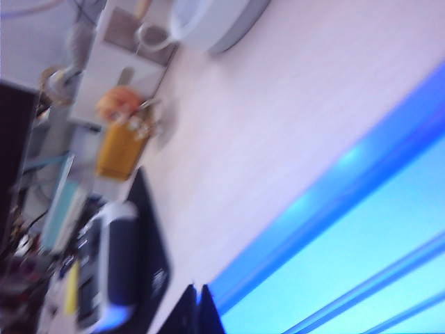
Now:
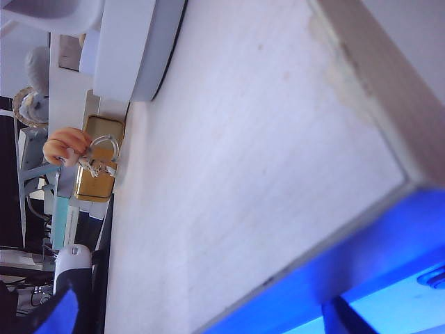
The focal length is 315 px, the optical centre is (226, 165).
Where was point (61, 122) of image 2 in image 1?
[89, 99]
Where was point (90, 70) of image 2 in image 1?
[188, 11]
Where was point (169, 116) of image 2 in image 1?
[283, 31]
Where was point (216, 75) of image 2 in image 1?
out of view
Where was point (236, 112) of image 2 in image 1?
out of view
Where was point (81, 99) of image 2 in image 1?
[115, 77]
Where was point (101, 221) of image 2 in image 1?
hidden
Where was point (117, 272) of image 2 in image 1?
[192, 198]
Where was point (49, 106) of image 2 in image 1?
[81, 81]
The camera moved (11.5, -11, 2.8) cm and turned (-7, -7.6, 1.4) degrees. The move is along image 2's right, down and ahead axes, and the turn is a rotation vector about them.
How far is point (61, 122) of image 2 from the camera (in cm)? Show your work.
Same point in image 1: (89, 99)
Lens distortion: small
Corrected for the turn = (89, 99) rotated by (7, 7.6, -1.4) degrees = (131, 65)
Disparity in x = 131 - 61 = 70 px
Pixels from centre = 131 - 226 = -95 px
Depth = (focal length · move right - pixels from centre · move ahead) / disparity = (315 · 11.5 - (-95) · 2.8) / 70 = (3622.5 - (-266)) / 70 = 3888.5 / 70 = 55.5 cm
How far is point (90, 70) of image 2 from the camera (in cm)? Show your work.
Same point in image 1: (188, 11)
Lens distortion: small
Corrected for the turn = (188, 11) rotated by (7, 7.6, -1.4) degrees = (224, -38)
Disparity in x = 224 - 90 = 134 px
Pixels from centre = 224 - 226 = -2 px
Depth = (focal length · move right - pixels from centre · move ahead) / disparity = (315 · 11.5 - (-2) · 2.8) / 134 = (3622.5 - (-5.6)) / 134 = 3628.1 / 134 = 27.1 cm
